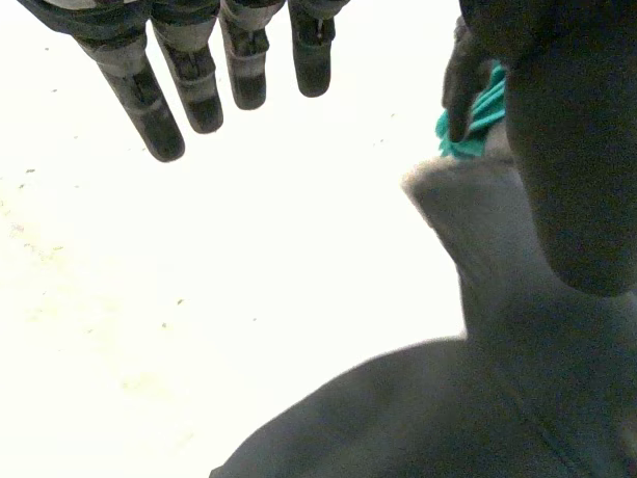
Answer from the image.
the spot at column 258, row 179 observed depth: 700 mm
distance camera to the spot at column 84, row 279: 553 mm
farther target (the spot at column 387, row 201, the spot at column 43, row 462): The spot at column 387, row 201
the spot at column 55, row 319 depth (from camera): 529 mm
